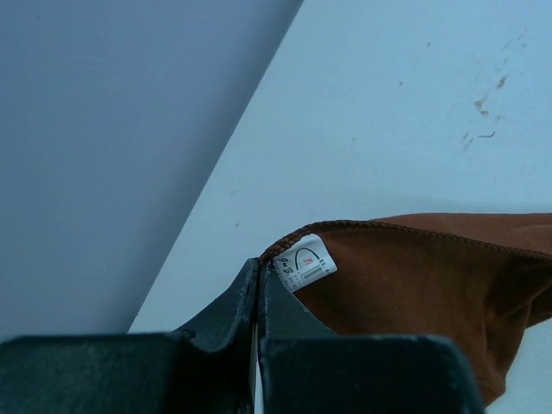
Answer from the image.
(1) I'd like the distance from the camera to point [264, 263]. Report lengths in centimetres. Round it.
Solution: 14
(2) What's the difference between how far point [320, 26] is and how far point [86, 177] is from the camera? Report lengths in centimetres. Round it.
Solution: 12
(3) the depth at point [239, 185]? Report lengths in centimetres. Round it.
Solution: 46
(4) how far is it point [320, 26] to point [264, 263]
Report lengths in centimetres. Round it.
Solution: 47
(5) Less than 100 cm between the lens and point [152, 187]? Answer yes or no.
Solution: Yes.
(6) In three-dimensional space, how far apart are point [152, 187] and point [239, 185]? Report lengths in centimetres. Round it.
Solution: 12
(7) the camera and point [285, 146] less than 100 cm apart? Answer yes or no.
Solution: Yes.
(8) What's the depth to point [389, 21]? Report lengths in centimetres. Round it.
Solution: 45
